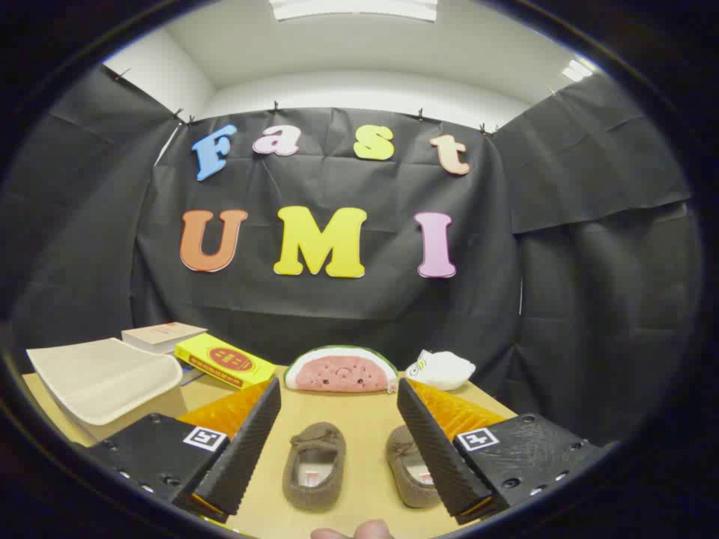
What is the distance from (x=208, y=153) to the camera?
907 mm

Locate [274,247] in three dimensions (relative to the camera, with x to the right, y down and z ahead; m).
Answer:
(-0.335, -0.101, 0.912)

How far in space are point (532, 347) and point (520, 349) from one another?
0.244 ft

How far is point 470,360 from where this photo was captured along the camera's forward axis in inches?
34.09

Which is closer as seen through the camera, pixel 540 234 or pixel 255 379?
pixel 255 379

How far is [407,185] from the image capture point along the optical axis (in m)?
0.97

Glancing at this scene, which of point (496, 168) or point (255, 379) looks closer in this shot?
point (255, 379)

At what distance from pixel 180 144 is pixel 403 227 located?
51.52 inches

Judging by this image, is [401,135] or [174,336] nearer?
[174,336]

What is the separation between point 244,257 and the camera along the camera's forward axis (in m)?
0.90

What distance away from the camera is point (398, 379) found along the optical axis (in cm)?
58.2

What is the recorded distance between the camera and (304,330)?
875mm

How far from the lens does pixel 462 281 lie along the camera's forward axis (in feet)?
3.07

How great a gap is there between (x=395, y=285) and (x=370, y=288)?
3.91 inches

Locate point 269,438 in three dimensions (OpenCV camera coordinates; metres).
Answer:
(-0.161, 0.360, 0.314)

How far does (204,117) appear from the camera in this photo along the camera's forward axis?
0.92 metres

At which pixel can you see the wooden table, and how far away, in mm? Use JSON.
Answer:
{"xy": [356, 419], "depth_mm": 428}

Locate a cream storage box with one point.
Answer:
(103, 380)

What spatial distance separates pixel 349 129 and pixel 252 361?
3.844 ft
